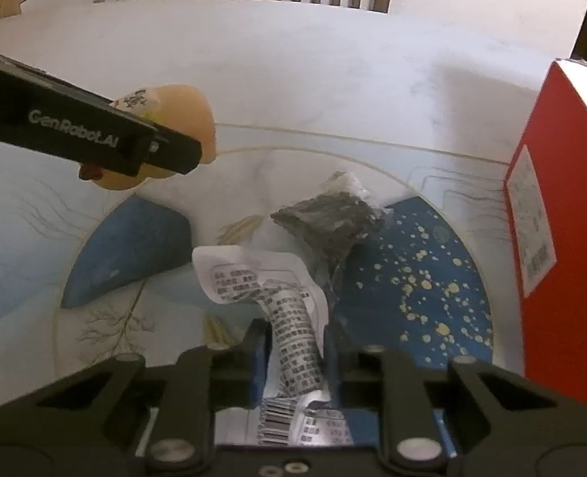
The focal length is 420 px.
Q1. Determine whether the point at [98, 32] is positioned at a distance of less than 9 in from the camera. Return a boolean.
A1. false

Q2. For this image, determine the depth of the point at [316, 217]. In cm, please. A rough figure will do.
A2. I'd say 23 cm.

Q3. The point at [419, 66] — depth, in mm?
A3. That's 399 mm.

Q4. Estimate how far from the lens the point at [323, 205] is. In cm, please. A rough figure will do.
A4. Looks like 23 cm.

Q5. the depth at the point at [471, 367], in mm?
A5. The camera is 85 mm from the point at [471, 367].

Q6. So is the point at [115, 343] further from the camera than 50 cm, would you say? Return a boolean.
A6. false

